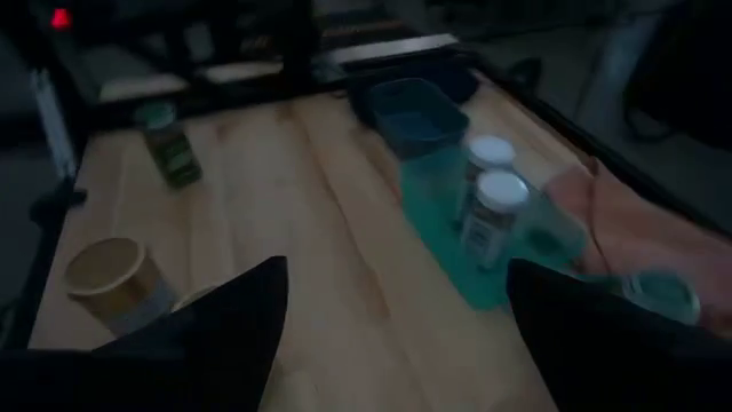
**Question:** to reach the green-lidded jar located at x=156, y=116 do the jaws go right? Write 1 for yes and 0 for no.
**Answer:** 0

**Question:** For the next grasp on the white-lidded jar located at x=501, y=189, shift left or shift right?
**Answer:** The white-lidded jar located at x=501, y=189? right.

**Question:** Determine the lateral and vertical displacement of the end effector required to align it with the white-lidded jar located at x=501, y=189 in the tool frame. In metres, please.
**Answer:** Go 0.110 m right and 0.049 m down.

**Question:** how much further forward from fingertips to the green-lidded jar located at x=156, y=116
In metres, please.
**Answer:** 0.356 m along the approach axis.

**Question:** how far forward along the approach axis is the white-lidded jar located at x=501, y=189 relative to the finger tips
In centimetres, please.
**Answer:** Roughly 23.1 cm.

